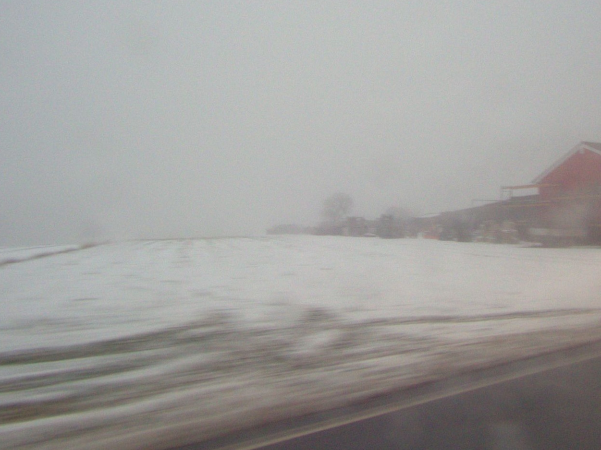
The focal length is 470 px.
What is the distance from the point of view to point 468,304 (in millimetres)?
8669

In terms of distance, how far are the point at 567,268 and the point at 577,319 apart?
8.64m

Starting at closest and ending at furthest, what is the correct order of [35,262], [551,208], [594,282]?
1. [594,282]
2. [35,262]
3. [551,208]

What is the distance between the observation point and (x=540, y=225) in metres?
30.1

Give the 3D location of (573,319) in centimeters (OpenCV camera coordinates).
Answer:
(424, 140, 703)

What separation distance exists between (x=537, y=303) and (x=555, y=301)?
0.35 m

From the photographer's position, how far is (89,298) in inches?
372

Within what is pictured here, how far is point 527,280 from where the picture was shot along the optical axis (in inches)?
454

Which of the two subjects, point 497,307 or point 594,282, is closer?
point 497,307

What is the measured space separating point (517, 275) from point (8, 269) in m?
15.3

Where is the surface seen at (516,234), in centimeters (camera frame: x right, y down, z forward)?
(1573, 67, 3331)

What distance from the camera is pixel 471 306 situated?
8466 millimetres

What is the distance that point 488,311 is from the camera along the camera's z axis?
8.11 metres

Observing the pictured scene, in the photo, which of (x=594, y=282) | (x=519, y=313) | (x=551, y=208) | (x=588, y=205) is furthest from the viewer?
(x=551, y=208)

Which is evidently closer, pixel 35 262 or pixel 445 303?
pixel 445 303

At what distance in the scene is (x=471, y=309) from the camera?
8.18 metres

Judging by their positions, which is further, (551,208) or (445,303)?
(551,208)

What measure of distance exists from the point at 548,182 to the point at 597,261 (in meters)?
21.5

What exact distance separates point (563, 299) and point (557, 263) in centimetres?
900

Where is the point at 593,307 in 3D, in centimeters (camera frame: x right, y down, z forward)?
(517, 140, 797)

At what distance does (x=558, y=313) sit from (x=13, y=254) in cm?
2149

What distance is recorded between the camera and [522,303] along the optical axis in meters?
8.50

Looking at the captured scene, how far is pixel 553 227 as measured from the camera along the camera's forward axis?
29.4 m
